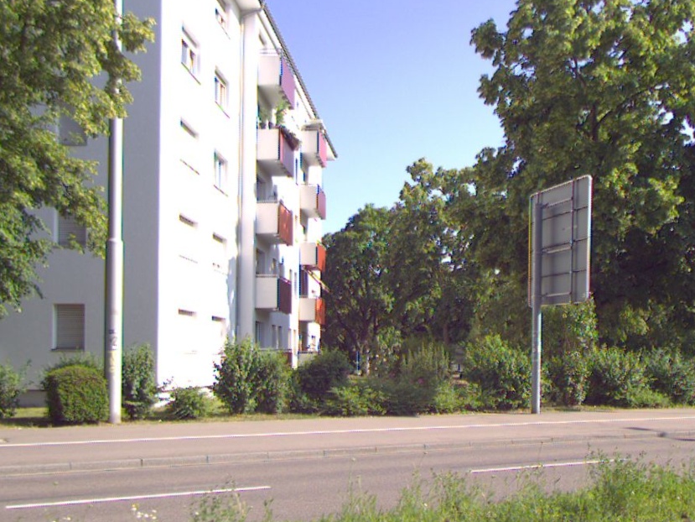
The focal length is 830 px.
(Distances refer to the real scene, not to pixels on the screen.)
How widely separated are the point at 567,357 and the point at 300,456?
1332 centimetres

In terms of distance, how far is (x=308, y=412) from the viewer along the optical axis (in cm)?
1853

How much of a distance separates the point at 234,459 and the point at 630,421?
999 cm

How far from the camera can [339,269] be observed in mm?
62112

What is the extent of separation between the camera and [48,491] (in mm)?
8793

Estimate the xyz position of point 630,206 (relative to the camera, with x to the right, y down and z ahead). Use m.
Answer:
(11.70, -2.11, 34.29)

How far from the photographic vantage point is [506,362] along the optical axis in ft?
72.2

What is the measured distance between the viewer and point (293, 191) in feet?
136

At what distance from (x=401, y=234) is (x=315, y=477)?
44.2 metres

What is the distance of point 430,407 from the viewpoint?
2056 cm

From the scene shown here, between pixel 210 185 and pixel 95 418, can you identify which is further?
pixel 210 185

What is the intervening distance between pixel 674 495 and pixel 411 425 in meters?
9.35

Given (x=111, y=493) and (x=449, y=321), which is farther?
(x=449, y=321)

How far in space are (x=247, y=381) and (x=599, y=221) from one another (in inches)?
584

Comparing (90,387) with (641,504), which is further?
(90,387)

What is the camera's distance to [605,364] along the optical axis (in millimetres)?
24418

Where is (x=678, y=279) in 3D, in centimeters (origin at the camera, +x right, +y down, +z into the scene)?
(1227, 64, 3038)

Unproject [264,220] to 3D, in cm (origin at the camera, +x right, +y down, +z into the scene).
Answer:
(-308, -142, 3105)

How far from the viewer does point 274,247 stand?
36005 millimetres

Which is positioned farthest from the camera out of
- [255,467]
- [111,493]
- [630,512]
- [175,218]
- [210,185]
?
[210,185]

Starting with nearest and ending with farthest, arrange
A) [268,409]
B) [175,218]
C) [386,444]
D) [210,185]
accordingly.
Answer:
[386,444], [268,409], [175,218], [210,185]

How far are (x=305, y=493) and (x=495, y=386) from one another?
1438 cm

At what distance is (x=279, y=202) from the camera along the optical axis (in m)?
32.2
